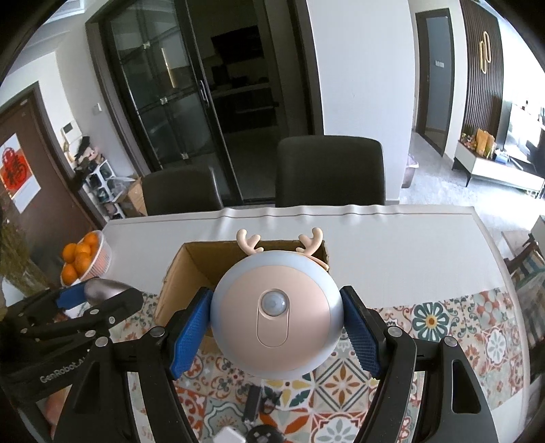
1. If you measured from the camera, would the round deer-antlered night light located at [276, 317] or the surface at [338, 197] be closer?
round deer-antlered night light located at [276, 317]
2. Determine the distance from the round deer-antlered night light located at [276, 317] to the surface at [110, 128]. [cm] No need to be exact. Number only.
201
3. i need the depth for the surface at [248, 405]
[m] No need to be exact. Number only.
0.25
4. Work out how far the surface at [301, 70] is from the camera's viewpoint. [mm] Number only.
1061
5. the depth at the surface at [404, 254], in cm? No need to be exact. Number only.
41
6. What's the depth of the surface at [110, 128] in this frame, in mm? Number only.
1191
